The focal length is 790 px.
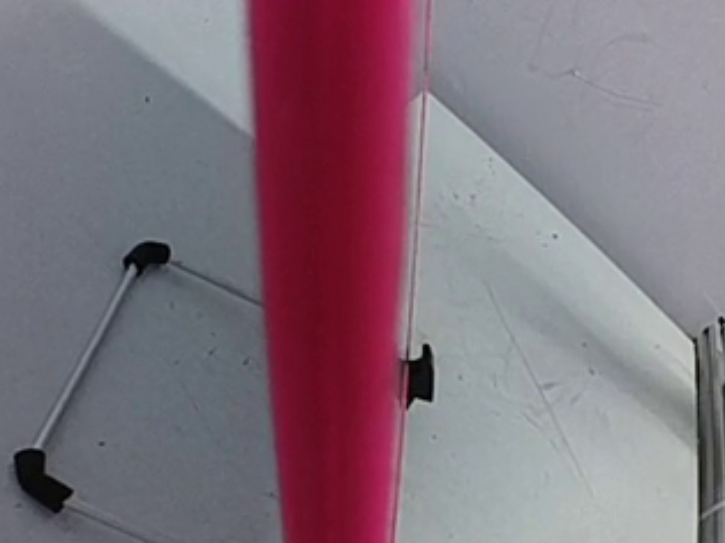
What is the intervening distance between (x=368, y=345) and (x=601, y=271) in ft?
2.433

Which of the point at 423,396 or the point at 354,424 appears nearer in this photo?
the point at 354,424

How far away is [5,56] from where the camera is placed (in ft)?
1.416

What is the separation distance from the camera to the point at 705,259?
778 millimetres

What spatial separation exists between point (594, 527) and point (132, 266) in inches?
12.26

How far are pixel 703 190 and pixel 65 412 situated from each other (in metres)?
0.664

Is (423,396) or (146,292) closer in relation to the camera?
(146,292)

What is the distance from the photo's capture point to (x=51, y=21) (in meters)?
0.484

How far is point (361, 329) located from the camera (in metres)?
0.040

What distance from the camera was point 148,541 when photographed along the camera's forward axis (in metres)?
0.287

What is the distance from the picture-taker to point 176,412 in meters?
0.340

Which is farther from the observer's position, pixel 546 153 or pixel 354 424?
pixel 546 153

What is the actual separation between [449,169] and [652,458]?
0.299 metres

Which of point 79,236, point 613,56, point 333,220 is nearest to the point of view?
point 333,220

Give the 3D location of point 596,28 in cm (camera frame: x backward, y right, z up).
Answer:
(-73.0, 23.2, 23.9)

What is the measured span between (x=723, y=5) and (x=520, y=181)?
26.9cm

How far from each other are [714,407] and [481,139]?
0.363m

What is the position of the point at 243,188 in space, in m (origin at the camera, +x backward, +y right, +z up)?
(-0.488, -0.075, 0.052)

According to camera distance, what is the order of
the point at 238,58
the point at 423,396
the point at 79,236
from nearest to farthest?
1. the point at 79,236
2. the point at 423,396
3. the point at 238,58

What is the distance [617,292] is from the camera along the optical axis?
736 millimetres

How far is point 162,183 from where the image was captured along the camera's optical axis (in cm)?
44.3

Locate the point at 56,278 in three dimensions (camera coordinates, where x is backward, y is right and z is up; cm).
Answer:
(-34.8, -14.3, -0.4)

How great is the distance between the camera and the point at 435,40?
0.794 m
